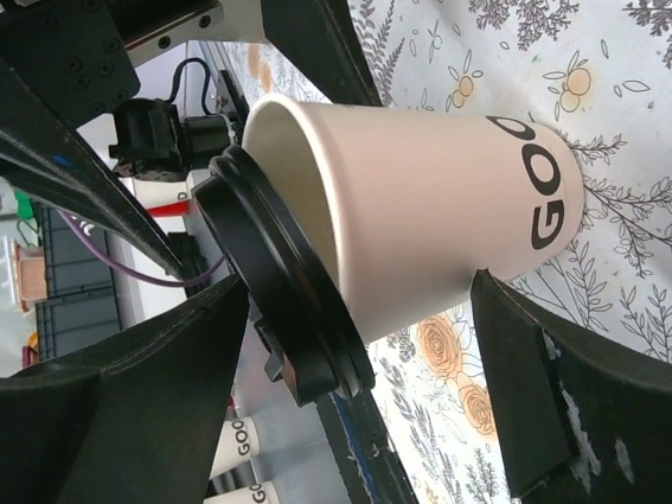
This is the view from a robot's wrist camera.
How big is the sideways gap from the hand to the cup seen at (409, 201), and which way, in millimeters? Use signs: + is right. 13
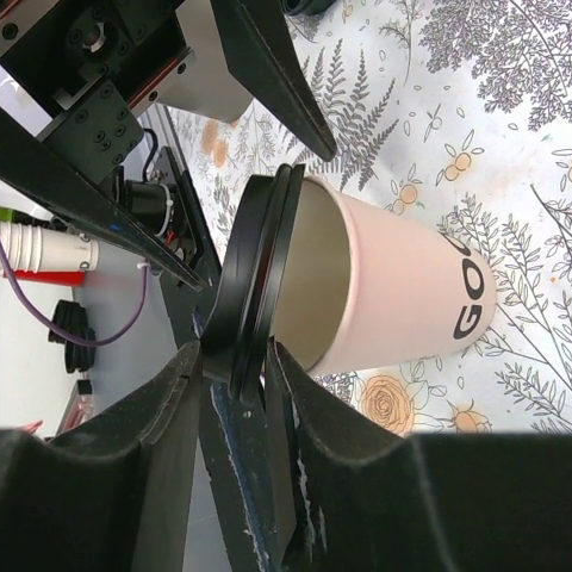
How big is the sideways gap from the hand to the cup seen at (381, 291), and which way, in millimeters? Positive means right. 54
